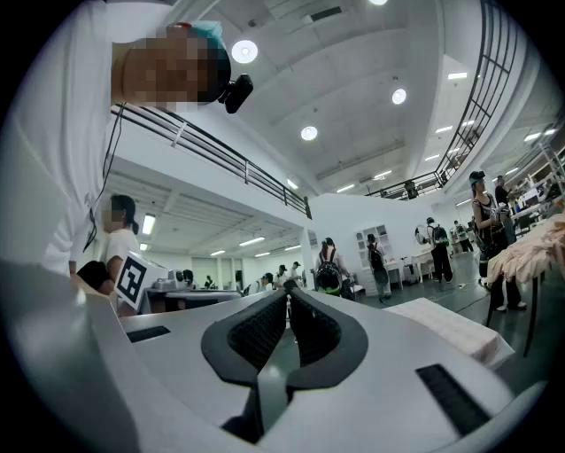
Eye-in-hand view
Q: Can you measure the surface at [355, 238] to the surface at [344, 201]? Roughly is fine. Write numbers in words.
A: One hundred thirty centimetres
Q: As seen in the photo, which lies farther from the camera: the surface at [380, 254] or the surface at [344, 201]?
A: The surface at [344, 201]
Q: What's the z-distance of the surface at [280, 175] from the camera? Roughly is fine. Write numbers in words.
A: Four hundred fifty-eight centimetres
Q: how far away is the surface at [355, 238] from the camera in this shot
Roughly is fine. Write numbers in words.
A: Three hundred seventy-eight centimetres
Q: What's the z-distance of the surface at [315, 134] from the camera? Roughly is fine. Write numbers in words.
A: Three hundred sixty-one centimetres
